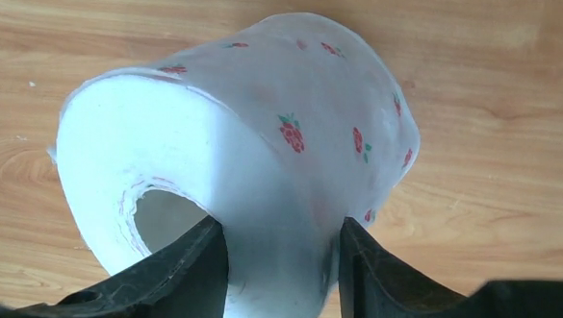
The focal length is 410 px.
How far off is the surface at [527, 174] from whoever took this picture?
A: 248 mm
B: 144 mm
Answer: A
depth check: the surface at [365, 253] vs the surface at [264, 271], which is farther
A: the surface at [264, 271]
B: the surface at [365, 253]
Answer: A
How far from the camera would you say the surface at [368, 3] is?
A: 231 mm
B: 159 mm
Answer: A
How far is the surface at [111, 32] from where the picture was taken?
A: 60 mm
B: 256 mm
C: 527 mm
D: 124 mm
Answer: B
